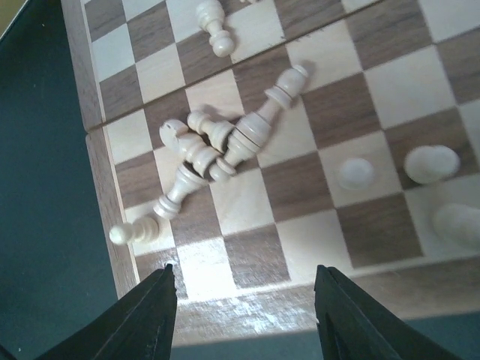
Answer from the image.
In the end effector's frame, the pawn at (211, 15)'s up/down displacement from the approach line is three inches up.
